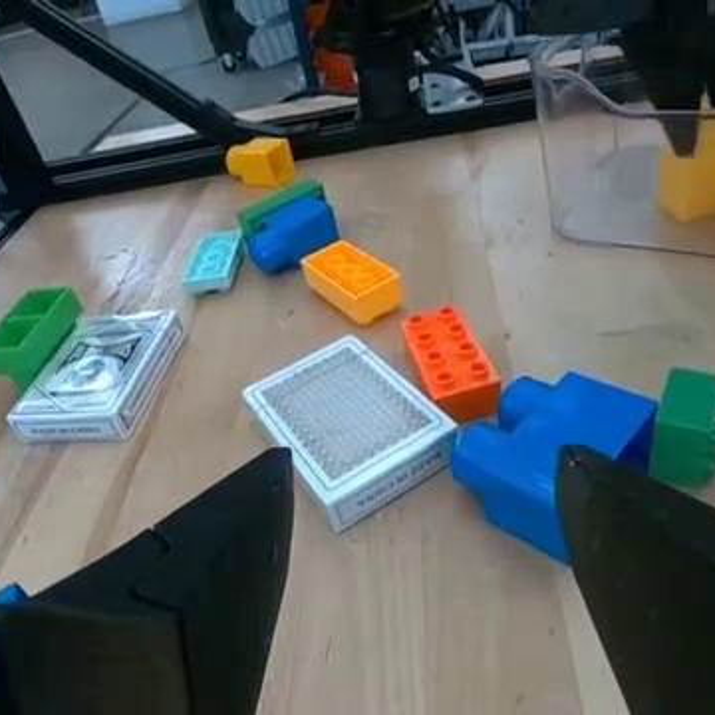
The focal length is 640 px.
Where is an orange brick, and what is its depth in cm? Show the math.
Pixel: (457, 370)
Edges: (421, 383), (480, 347)
Span in pixels = √((480 - 421)² + (383 - 347)²) = 69 px
Real span ≈ 3.3 cm
Distance from the camera = focal length × real span / span in pixels = 640 × 3.3 / 69 = 30.6 cm
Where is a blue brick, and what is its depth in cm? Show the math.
Pixel: (302, 229)
Edges: (253, 263), (330, 207)
Span in pixels = √((330 - 253)² + (263 - 207)²) = 95 px
Real span ≈ 6.4 cm
Distance from the camera = focal length × real span / span in pixels = 640 × 6.4 / 95 = 43.1 cm
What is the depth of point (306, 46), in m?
2.393
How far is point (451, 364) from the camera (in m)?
0.300
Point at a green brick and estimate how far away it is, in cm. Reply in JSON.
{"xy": [696, 408], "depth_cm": 23.6}
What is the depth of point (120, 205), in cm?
59.7
